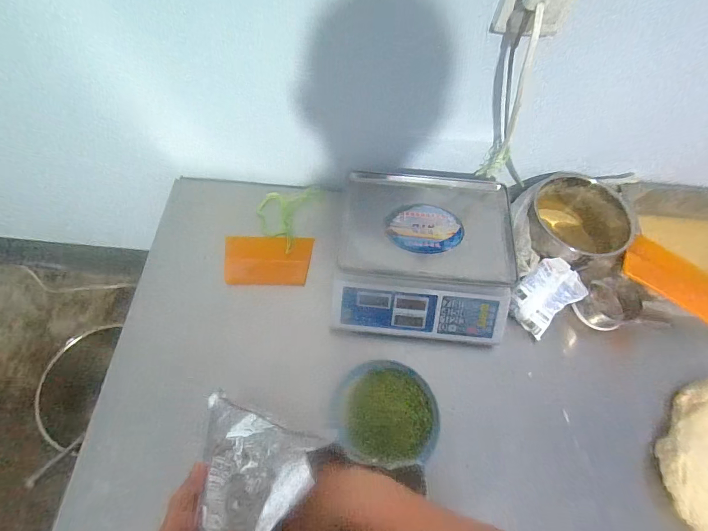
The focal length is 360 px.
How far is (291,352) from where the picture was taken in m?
0.797

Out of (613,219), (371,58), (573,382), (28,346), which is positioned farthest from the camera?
(28,346)

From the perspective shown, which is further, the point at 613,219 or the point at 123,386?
the point at 613,219

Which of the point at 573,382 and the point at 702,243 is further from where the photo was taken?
the point at 702,243

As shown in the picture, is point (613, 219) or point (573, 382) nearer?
point (573, 382)

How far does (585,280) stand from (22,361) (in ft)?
6.707

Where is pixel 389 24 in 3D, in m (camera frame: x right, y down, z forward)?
(0.057, -0.387, 0.578)

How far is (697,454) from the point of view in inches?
24.53

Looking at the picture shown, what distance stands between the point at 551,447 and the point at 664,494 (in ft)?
0.619

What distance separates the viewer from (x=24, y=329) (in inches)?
60.88

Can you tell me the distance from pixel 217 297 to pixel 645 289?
878mm

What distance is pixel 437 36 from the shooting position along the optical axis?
565mm

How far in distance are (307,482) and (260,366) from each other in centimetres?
50.7

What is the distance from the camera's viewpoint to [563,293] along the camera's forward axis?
0.724 meters

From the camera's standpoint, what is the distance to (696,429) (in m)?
0.644

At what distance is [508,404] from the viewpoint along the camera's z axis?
27.44 inches

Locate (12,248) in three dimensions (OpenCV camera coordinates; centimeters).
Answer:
(-149.5, -7.4, 158.3)

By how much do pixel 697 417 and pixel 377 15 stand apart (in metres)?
0.895

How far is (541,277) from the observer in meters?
0.725

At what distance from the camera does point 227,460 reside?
16.27 inches

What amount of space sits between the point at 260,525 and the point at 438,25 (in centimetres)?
66.2

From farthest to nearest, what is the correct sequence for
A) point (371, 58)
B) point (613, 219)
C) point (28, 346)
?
point (28, 346) → point (613, 219) → point (371, 58)

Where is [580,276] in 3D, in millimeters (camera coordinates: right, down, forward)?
(456, 22, 727)
